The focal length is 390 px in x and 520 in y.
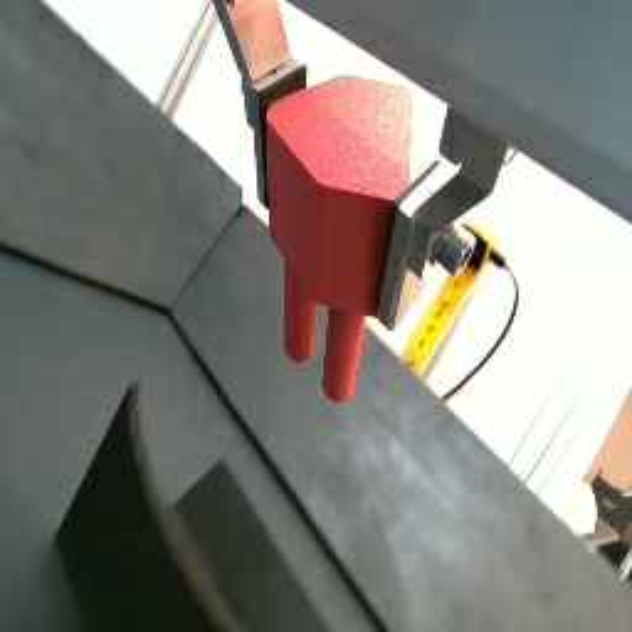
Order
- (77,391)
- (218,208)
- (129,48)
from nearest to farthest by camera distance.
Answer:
1. (77,391)
2. (218,208)
3. (129,48)

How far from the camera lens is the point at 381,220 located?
0.115m

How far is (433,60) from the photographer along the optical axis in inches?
2.91

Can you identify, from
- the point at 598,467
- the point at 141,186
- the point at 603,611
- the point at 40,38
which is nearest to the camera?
the point at 603,611

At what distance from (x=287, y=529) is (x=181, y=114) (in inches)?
32.47

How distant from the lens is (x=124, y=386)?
13.21 inches

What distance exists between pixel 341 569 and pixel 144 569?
0.760 feet

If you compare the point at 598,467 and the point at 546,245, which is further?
the point at 598,467

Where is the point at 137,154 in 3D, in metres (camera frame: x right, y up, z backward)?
(-0.216, 0.155, -0.484)

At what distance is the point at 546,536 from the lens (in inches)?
14.96

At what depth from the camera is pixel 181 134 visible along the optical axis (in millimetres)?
555

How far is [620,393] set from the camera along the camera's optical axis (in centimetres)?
47.0

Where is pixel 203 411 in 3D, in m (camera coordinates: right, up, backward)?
(-0.110, -0.073, -0.404)

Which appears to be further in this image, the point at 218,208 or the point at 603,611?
the point at 218,208

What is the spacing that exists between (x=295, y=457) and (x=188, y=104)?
2.513 feet

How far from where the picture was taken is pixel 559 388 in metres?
0.486

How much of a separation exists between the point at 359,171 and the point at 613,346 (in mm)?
514

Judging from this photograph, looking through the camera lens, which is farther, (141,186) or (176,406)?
(141,186)

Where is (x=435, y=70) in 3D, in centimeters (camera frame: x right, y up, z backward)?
(2.5, 3.6, -7.4)

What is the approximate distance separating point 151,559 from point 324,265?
12.4cm

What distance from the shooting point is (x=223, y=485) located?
10.67 inches

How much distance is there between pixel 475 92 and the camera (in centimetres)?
7.0
